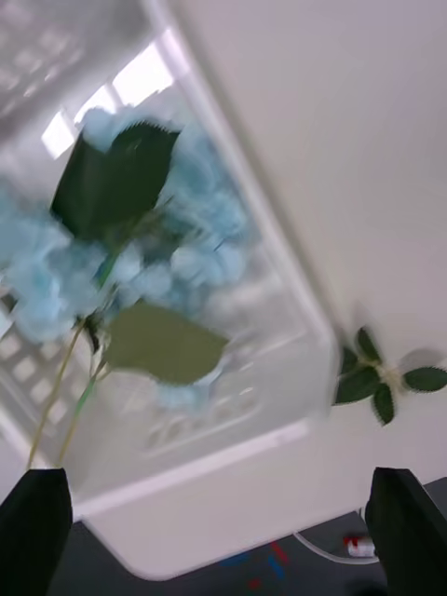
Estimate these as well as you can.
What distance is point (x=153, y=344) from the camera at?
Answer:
301 mm.
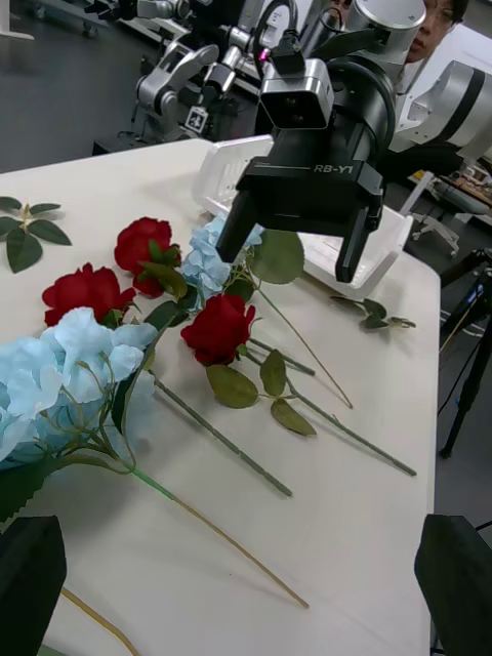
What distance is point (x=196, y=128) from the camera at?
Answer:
1932 mm.
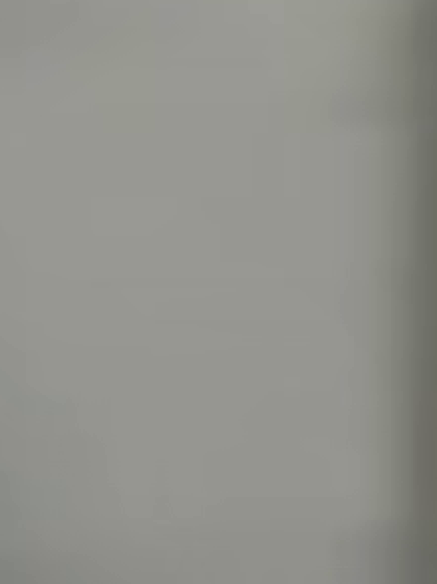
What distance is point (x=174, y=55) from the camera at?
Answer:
242 mm.
